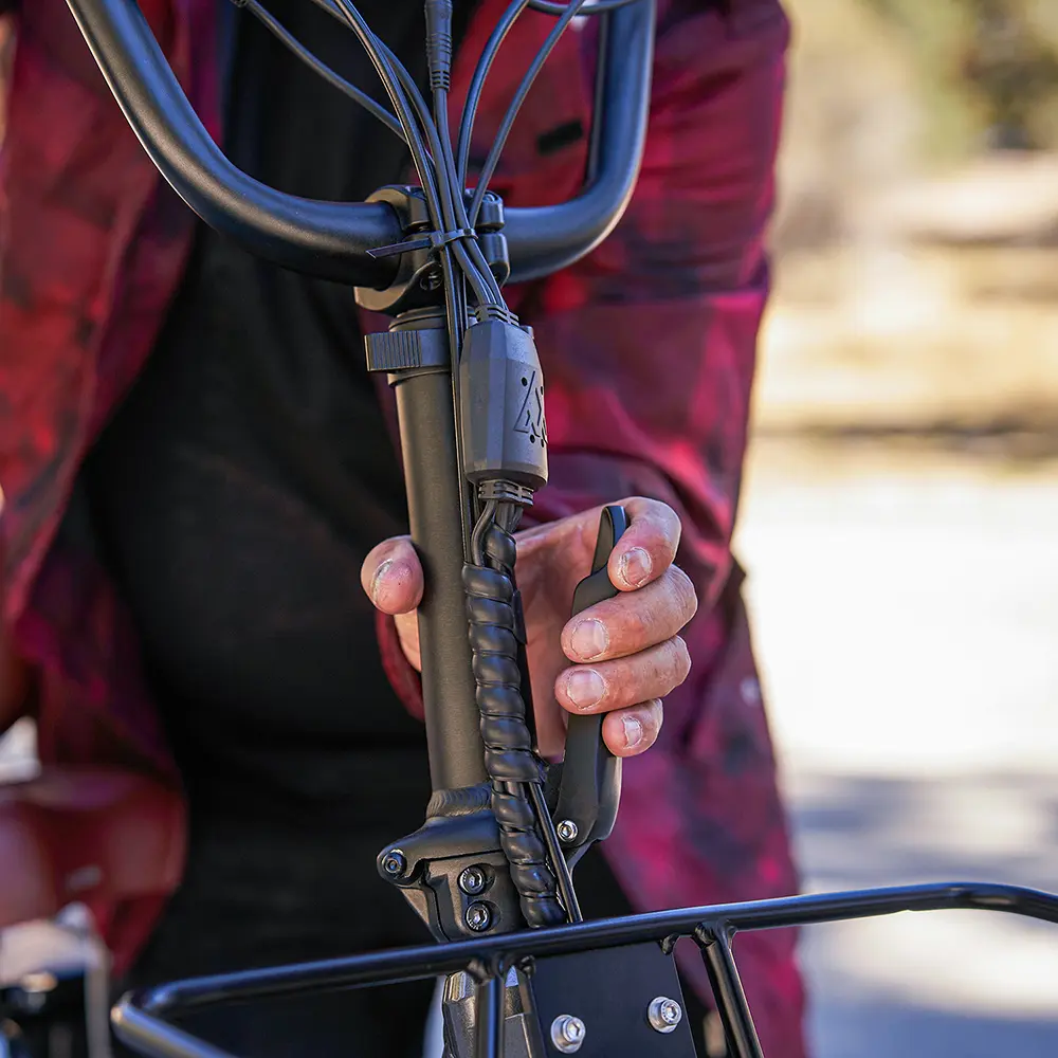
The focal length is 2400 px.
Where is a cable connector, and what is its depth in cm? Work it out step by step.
Pixel: (502, 403)
Endpoints: (493, 308), (510, 481)
Apparent size = √((510 - 493)² + (481 - 308)²) = 174 px
Actual size ≈ 6.1 cm
Depth = focal length × actual size / apparent size = 2400 × 6.1 / 174 = 84.1 cm
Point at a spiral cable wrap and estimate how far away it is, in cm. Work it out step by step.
Pixel: (508, 724)
Endpoints: (486, 530), (533, 924)
Apparent size = √((533 - 486)² + (924 - 530)²) = 397 px
Actual size ≈ 13.9 cm
Depth = focal length × actual size / apparent size = 2400 × 13.9 / 397 = 84.0 cm
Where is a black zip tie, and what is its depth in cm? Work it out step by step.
Pixel: (424, 242)
Endpoints: (368, 255), (476, 232)
Apparent size = √((476 - 368)² + (255 - 232)²) = 110 px
Actual size ≈ 4.0 cm
Depth = focal length × actual size / apparent size = 2400 × 4.0 / 110 = 87.3 cm
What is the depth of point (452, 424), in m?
0.863
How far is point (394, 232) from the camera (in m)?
0.878
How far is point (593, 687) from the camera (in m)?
0.910
